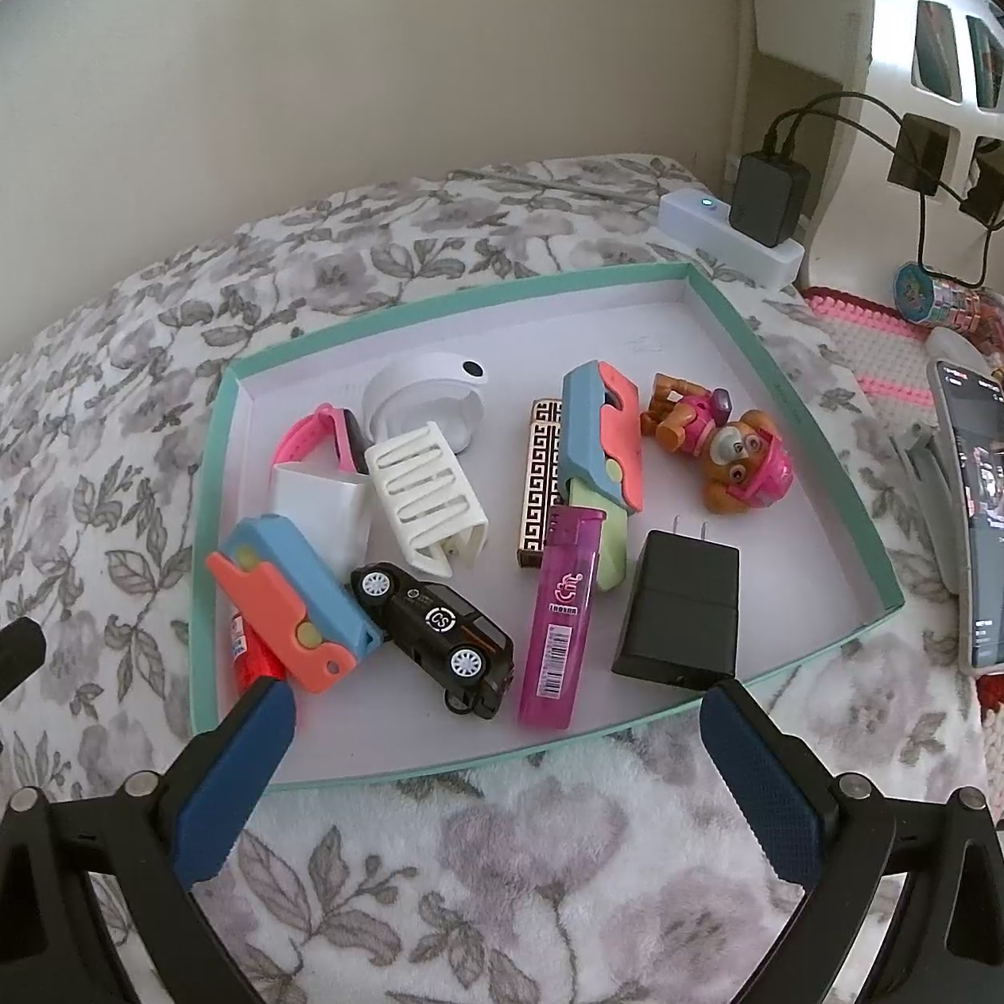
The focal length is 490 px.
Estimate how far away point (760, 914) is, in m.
0.13
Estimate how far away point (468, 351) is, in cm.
26.6
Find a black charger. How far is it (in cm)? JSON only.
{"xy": [680, 605], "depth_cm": 16.1}
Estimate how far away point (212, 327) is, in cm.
32.7
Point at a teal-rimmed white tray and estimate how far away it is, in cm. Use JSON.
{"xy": [631, 327], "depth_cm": 26.5}
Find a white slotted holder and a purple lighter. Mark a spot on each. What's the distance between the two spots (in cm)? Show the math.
White slotted holder: at (425, 494), depth ≈ 17.0 cm
Purple lighter: at (560, 613), depth ≈ 16.7 cm
Offset in the image plane ≈ 6.3 cm
Depth offset = 17.0 - 16.7 = 0.3 cm
Distance = √(offset in the image plane² + depth offset²) = √(6.3² + 0.3²) = 6.3 cm
